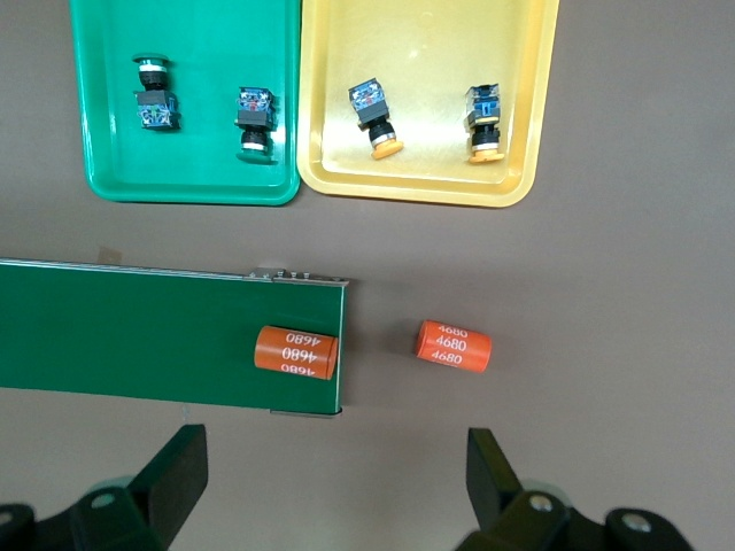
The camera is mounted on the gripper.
Would the spot at x=691, y=497 be more than 44 in from the camera in this shot?
=> nope
How far away does the spot at x=178, y=525 sit from the point where this was shot?
=> 5.1 in
Looking at this photo, what's the depth of the spot at x=292, y=210?
=> 21.1 in
What's the depth to the spot at x=12, y=269?
=> 19.3 in
what depth is the spot at x=63, y=33 at
=> 20.0 in
